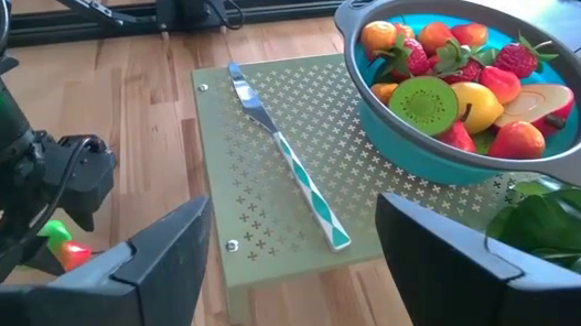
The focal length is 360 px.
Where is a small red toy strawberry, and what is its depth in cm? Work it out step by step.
Pixel: (519, 58)
Edges: (514, 43), (534, 70)
Size in pixels = sqrt((534 - 514)^2 + (70 - 43)^2) = 34 px
Actual size ≈ 2.8 cm
Distance = focal length * actual size / size in pixels = 360 * 2.8 / 34 = 29.6 cm
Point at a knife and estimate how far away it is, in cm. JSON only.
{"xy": [336, 235], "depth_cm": 26.6}
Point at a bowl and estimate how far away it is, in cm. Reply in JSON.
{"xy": [576, 160], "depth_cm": 23.0}
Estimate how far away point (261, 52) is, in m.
0.641
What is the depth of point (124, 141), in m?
0.507
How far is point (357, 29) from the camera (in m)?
0.305
